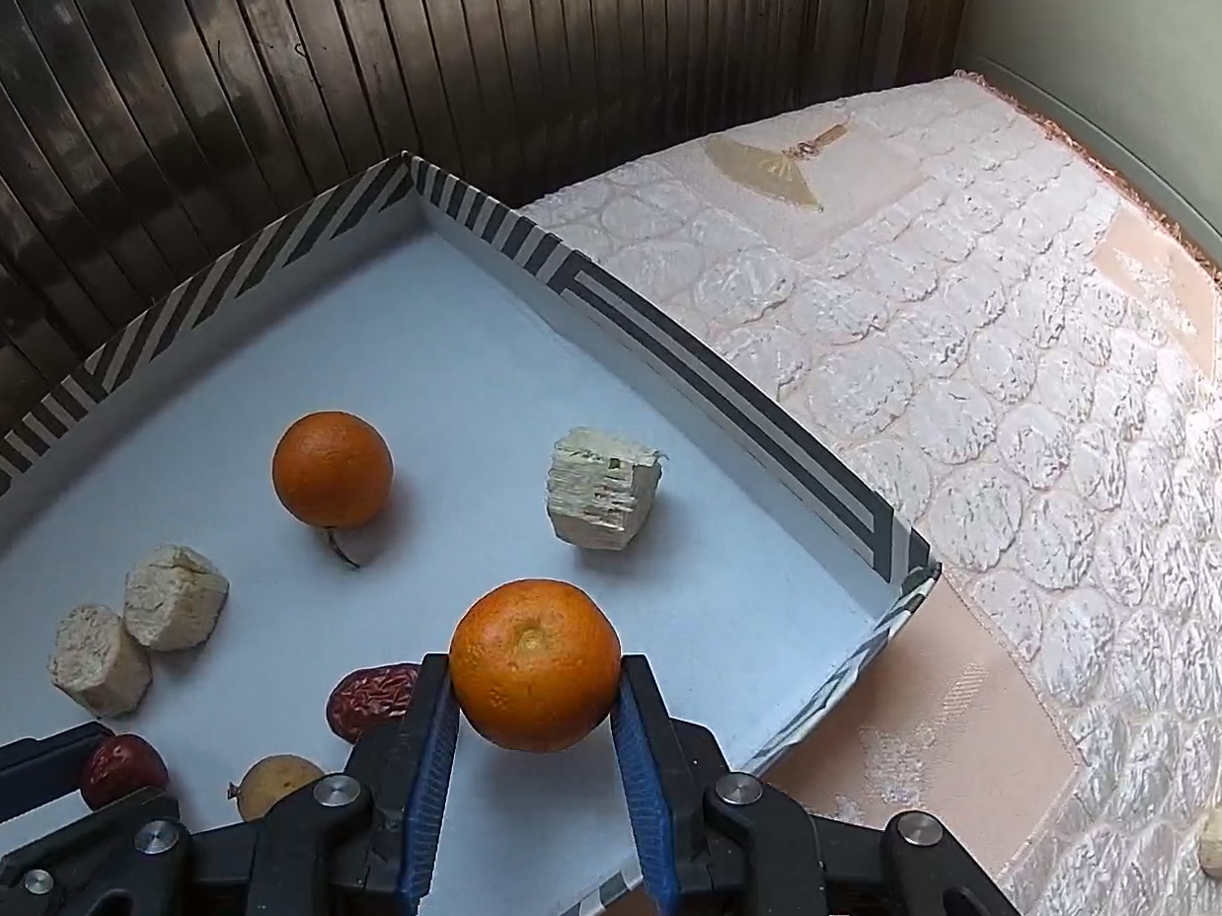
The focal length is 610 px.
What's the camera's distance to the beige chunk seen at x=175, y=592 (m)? That's 0.147m.
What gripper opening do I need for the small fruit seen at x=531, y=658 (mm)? 32mm or so.
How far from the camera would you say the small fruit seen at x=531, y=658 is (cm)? That's 10.6cm.
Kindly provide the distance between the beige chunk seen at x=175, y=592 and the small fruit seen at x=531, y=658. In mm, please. Around 106mm.
